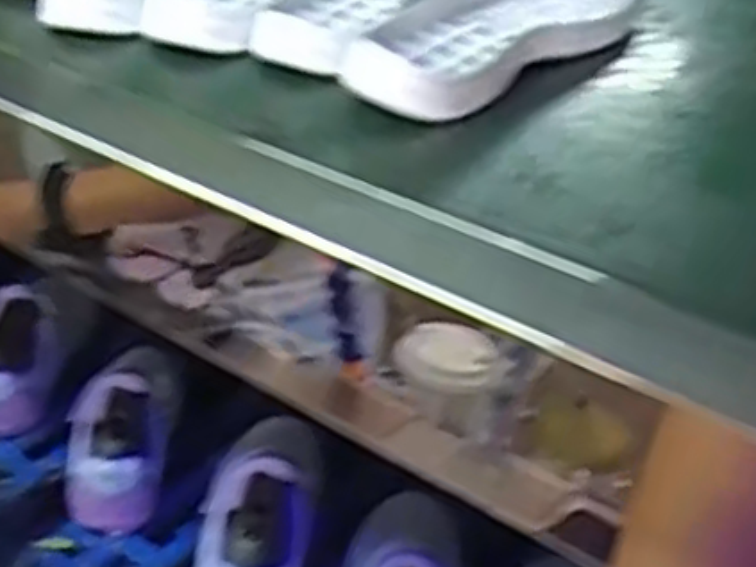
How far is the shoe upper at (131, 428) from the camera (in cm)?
80.6
